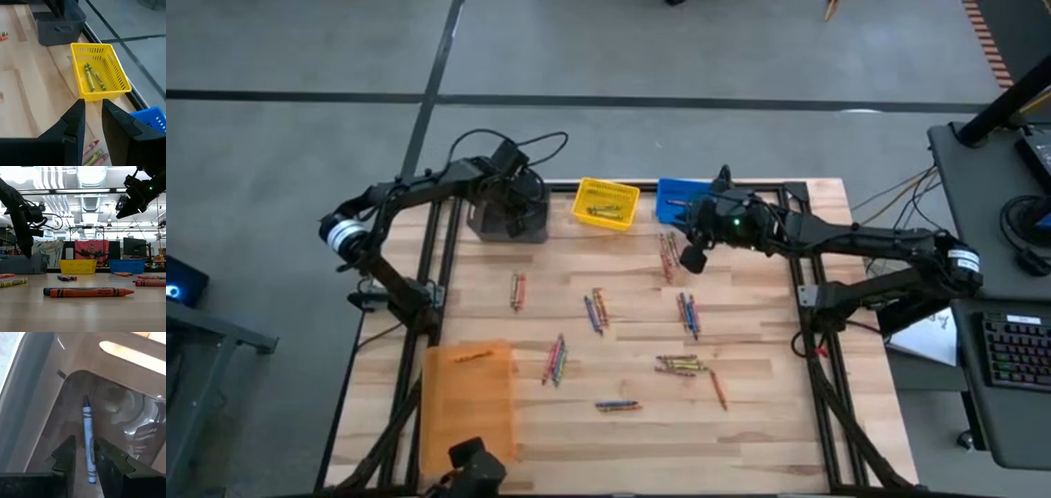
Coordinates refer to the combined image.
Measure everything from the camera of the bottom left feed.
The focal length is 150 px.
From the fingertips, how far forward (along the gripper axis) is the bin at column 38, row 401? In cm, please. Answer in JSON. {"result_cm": 7.3}
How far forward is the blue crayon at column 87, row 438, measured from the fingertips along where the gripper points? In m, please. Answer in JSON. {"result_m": 0.041}
